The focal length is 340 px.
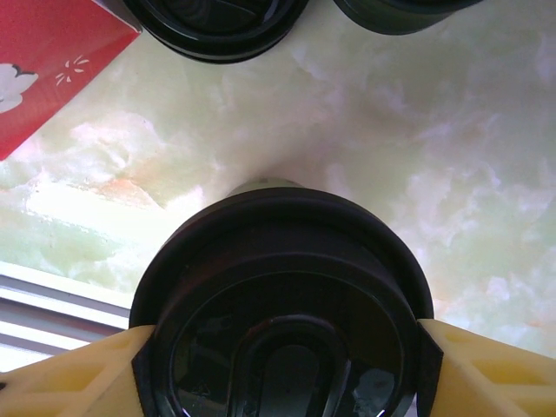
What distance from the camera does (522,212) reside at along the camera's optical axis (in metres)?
0.217

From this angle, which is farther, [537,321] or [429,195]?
[537,321]

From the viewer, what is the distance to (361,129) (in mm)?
198

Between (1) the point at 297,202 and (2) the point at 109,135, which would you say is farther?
(2) the point at 109,135

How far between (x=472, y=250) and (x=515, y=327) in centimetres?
7.4

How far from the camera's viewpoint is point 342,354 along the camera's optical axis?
8.3 cm

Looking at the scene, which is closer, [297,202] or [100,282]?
[297,202]

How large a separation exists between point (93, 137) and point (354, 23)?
0.158 meters

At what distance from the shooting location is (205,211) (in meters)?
0.092

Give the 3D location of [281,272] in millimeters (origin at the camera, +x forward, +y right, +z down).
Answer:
(76, 0, 14)

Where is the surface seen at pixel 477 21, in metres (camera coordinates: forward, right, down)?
(0.186, 0.109, -0.104)

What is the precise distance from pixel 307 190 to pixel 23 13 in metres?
0.105

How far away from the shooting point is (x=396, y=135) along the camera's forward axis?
0.200 m

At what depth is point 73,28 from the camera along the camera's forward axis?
0.130 metres

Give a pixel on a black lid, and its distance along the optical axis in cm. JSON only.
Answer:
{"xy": [282, 261], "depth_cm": 7.6}

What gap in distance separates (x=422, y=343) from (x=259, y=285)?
0.043m

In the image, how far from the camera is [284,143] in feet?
0.647

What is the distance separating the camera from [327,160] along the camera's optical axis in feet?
0.659
